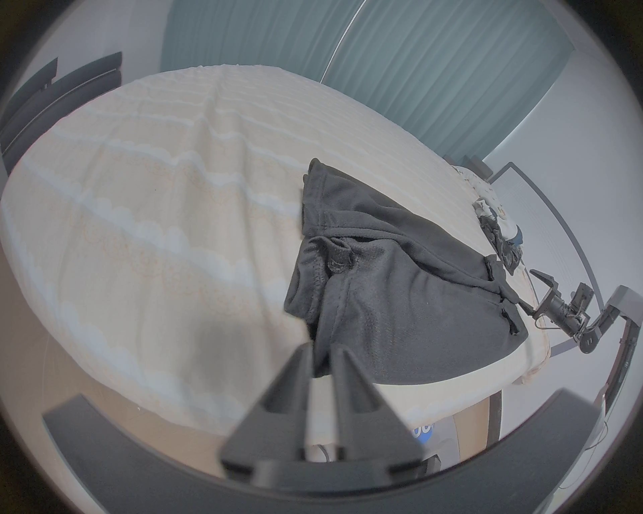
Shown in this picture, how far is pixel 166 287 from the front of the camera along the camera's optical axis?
0.074 meters

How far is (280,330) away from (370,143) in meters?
0.427

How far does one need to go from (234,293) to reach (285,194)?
0.097 m

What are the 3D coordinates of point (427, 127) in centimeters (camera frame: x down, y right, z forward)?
(-115.0, 94.8, 117.0)

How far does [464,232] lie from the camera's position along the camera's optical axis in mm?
342

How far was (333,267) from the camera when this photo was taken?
0.109 metres

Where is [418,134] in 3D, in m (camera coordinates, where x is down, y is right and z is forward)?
(-1.110, 0.878, 1.234)

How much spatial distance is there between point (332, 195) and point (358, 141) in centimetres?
28.2

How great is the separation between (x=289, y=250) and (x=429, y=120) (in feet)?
5.982

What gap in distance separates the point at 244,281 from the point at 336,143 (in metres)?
0.278

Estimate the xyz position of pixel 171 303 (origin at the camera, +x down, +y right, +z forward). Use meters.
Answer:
(0.025, -0.078, 0.072)

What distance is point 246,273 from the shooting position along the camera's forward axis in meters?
0.098

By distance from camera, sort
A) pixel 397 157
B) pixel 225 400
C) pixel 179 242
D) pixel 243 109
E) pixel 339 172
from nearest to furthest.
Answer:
1. pixel 225 400
2. pixel 179 242
3. pixel 339 172
4. pixel 243 109
5. pixel 397 157

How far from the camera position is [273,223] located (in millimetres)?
126

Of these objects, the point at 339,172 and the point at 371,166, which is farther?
the point at 371,166

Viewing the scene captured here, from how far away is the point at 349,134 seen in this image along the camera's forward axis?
32.8 centimetres

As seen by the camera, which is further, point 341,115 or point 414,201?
point 341,115

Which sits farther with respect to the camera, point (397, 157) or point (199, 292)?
point (397, 157)

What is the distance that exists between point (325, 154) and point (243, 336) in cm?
24.2

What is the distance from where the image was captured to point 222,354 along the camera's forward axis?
0.238 ft

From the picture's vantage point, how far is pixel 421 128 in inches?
46.68

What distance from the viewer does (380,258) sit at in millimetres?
119

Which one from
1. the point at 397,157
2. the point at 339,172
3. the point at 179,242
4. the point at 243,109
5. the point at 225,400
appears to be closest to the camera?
the point at 225,400
